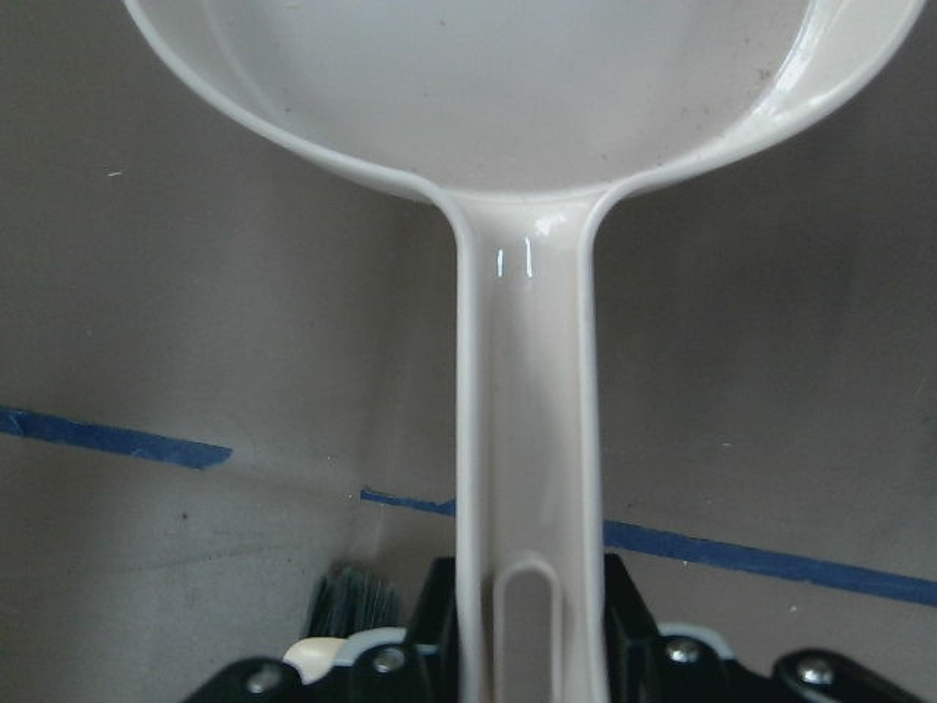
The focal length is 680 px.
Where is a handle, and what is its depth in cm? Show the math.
Location: (529, 549)
Endpoints: (458, 452), (597, 449)
Apparent size = √((597 − 458)² + (452 − 449)²) = 139 px
True size ≈ 3.1 cm
Distance from the camera = focal length × true size ÷ apparent size = 680 × 3.1 ÷ 139 = 15.2 cm
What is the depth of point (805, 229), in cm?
25.6
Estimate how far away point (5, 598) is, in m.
0.258
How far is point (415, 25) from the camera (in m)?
0.211
